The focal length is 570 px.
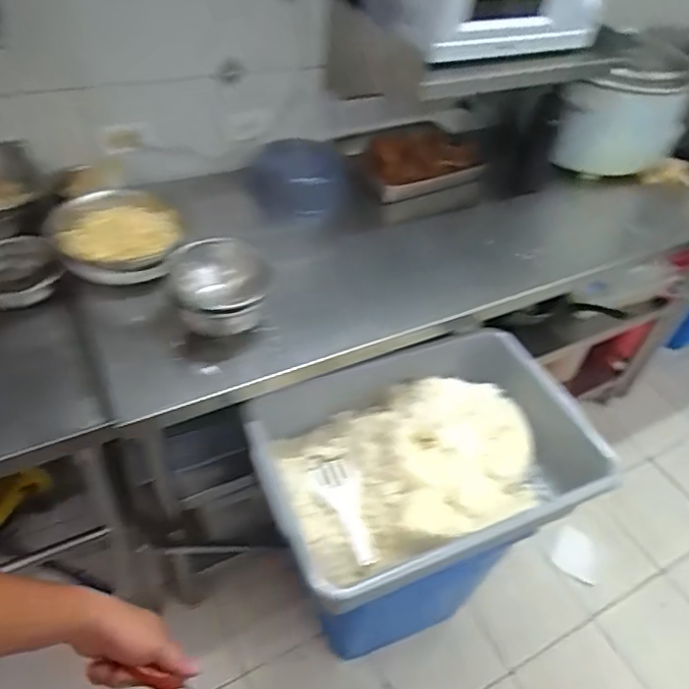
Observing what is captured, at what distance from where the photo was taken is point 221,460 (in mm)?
1250

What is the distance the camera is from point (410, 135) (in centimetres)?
163.7

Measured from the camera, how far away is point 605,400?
2.16 metres

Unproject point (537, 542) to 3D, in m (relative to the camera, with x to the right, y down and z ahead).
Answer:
(0.550, 0.564, 1.621)

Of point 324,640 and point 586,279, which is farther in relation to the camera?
point 324,640

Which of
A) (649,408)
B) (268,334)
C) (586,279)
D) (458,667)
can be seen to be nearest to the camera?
(268,334)

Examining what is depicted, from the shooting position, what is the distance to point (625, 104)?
4.749 ft

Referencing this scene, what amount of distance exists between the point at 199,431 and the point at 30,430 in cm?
36.6

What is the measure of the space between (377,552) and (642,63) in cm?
131.0

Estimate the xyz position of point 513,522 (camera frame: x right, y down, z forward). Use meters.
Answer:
(0.274, 0.288, 0.923)

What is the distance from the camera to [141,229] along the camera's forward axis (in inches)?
46.45

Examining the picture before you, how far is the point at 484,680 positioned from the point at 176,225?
1311 millimetres

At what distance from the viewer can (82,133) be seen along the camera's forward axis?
1318 millimetres

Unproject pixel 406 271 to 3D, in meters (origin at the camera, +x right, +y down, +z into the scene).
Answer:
(0.142, -0.167, 1.307)

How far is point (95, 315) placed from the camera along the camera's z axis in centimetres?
109.7

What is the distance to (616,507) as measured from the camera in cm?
184.4

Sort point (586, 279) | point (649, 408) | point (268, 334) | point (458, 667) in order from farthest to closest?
point (649, 408)
point (458, 667)
point (586, 279)
point (268, 334)

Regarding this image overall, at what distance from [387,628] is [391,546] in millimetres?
564

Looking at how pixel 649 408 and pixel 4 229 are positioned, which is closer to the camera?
pixel 4 229

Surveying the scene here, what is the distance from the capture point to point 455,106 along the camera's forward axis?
165.9 centimetres

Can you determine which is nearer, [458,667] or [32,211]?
[32,211]

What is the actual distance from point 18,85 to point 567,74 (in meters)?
1.23

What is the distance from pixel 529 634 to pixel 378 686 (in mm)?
424
